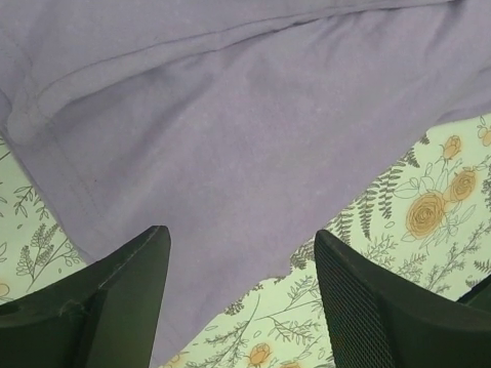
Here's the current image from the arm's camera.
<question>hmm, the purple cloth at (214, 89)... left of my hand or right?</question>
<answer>Easy: left.</answer>
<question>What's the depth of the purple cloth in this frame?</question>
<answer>Depth: 9 inches.</answer>
